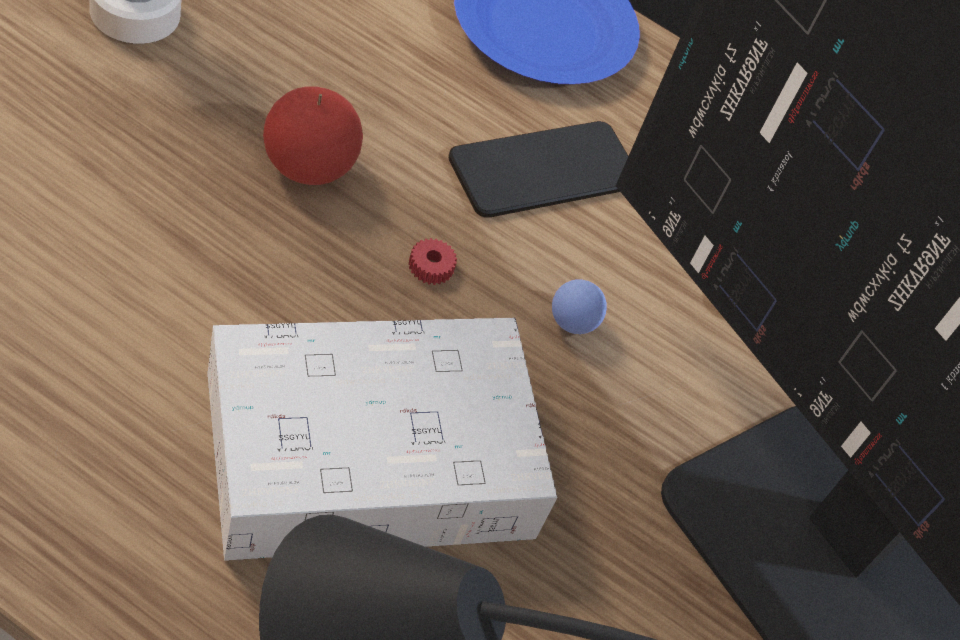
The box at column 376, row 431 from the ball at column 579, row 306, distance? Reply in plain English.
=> About 21.5 centimetres, straight-line.
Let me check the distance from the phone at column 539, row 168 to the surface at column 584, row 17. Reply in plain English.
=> About 20.8 centimetres apart.
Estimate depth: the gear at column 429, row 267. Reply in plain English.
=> Maybe 114.6 centimetres.
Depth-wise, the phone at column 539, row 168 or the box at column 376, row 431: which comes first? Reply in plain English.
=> The box is closer.
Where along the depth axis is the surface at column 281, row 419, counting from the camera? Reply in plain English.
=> It's about 98.0 centimetres away.
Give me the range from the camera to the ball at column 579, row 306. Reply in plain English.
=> Depth: 112.3 centimetres.
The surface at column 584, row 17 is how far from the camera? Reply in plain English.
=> It's 137.0 centimetres away.
